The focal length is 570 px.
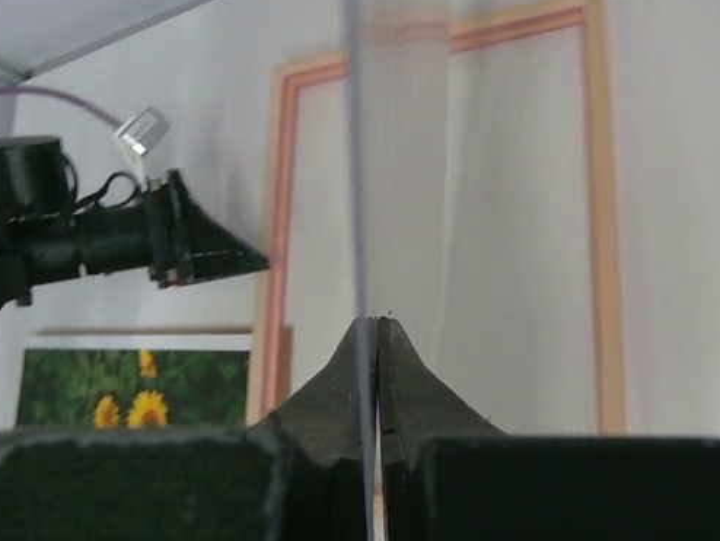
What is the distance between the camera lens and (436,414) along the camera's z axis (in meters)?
0.083

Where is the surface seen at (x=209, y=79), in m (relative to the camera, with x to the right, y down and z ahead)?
(-0.187, -0.237, 0.709)

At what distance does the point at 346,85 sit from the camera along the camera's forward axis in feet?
1.954

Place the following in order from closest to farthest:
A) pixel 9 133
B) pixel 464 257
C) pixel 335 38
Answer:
pixel 464 257 < pixel 335 38 < pixel 9 133

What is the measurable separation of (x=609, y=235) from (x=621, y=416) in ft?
0.451

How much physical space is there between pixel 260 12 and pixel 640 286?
0.534 meters

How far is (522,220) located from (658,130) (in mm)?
125

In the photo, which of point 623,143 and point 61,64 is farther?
point 61,64

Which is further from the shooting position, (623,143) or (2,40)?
(2,40)

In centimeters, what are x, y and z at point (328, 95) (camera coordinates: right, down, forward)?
(-3.3, -18.7, 61.0)

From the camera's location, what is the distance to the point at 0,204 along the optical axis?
0.441 m

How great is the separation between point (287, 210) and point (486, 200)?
217mm

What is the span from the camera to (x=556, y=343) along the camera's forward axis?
1.468 ft

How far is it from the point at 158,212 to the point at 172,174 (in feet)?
0.117

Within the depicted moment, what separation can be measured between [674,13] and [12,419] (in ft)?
2.904

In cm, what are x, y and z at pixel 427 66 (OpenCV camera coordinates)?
(6.4, -19.2, 53.3)

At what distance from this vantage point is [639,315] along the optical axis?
419 millimetres

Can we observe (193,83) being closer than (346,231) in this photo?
No

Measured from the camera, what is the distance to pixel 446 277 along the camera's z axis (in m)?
0.505

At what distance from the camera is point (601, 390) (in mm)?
423

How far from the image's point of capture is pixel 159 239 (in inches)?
19.67

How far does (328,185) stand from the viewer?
0.589 meters

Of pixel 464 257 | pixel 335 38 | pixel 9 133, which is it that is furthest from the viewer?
pixel 9 133
